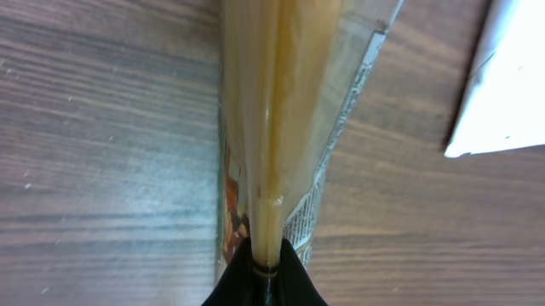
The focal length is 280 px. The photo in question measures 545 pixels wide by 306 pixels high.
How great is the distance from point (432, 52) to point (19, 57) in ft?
0.694

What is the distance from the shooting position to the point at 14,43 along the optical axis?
0.126 meters

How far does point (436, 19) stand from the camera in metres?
0.148

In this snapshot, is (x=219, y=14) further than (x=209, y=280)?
No

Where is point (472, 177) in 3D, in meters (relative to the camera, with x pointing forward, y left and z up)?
(0.196, -0.145, -0.018)

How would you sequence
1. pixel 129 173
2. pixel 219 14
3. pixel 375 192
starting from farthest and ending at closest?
pixel 375 192
pixel 129 173
pixel 219 14

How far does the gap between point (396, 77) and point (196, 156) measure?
0.408 feet

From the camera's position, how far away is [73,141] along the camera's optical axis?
0.486 feet

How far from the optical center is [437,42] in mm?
153

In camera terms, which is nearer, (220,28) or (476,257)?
(220,28)

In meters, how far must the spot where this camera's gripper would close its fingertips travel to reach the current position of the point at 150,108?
0.100

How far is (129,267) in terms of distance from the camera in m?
0.187

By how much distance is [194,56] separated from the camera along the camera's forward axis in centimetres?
13.9

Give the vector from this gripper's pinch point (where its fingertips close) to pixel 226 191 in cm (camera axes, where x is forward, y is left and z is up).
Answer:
(7.4, 2.6, 1.0)

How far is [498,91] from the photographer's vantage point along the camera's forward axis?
15.3cm

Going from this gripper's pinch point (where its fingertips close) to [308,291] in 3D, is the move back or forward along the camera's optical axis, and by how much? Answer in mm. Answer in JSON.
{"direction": "back", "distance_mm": 35}

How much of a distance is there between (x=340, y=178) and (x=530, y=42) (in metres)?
0.122

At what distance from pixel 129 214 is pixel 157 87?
0.083 m

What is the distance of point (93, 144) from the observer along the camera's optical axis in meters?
0.150

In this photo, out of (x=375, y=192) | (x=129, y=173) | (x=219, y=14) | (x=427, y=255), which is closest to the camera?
(x=219, y=14)

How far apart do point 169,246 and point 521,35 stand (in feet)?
0.776

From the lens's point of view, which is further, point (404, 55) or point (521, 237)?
point (521, 237)

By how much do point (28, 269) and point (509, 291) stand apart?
0.392 meters

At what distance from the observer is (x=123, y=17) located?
0.420ft

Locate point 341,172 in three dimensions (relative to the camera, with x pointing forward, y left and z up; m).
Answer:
(0.179, -0.046, -0.013)

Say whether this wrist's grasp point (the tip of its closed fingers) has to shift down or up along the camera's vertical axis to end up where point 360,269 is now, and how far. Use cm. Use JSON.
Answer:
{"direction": "down", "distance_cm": 5.9}

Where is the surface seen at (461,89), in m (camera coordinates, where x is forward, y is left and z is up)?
(0.167, -0.117, 0.038)
